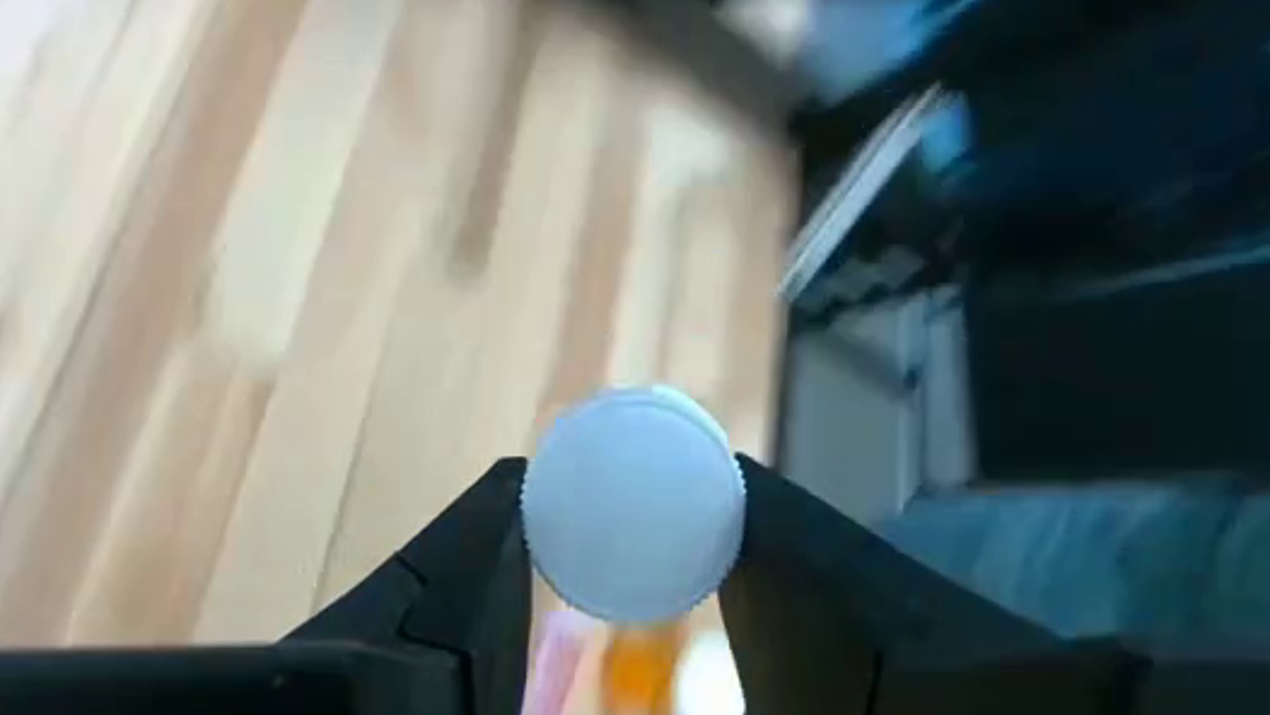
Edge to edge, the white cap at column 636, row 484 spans 2.5 centimetres.
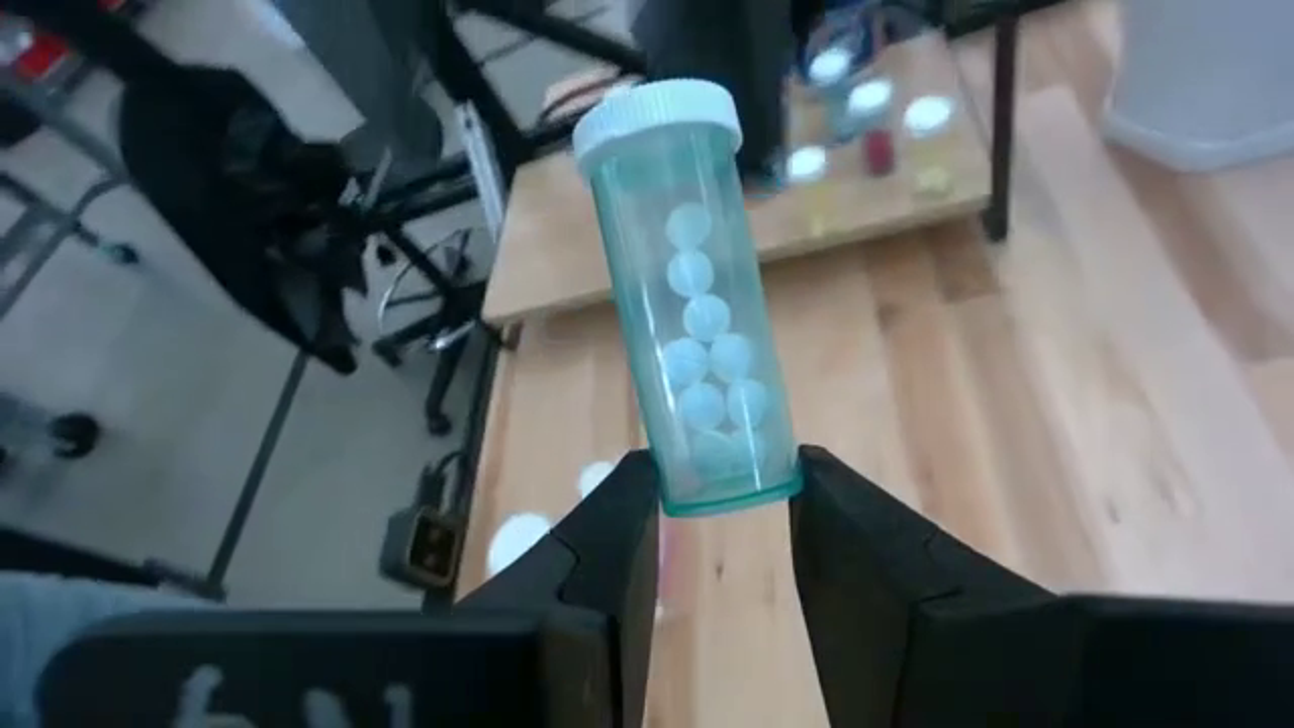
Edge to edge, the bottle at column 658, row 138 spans 2.2 centimetres.
